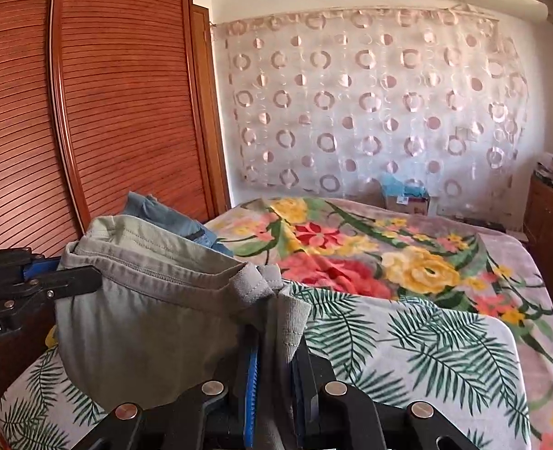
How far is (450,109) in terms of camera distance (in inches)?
58.60

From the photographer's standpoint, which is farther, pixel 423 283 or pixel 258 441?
pixel 423 283

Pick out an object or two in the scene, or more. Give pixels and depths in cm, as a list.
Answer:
- bed (419, 267): 86.9 cm

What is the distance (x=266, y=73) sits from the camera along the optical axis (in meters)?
1.911

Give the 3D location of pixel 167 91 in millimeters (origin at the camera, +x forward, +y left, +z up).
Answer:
(1045, 451, 579)

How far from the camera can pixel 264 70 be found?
75.15 inches

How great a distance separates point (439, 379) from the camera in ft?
0.737

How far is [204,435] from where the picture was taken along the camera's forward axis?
0.180ft

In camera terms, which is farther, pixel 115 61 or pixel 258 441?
pixel 115 61

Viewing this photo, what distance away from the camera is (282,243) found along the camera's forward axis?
3.425 ft

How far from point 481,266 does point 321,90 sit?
152.2 cm

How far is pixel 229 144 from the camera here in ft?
7.469

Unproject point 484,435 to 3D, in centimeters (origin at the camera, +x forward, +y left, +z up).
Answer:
(15.0, -19.4, -18.0)

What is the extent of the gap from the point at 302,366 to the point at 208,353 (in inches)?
2.28

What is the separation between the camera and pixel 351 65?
1.663 metres

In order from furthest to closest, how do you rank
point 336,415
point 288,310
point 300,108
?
point 300,108
point 288,310
point 336,415

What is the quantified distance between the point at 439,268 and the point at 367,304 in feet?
2.184

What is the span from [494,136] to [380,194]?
3.120 ft
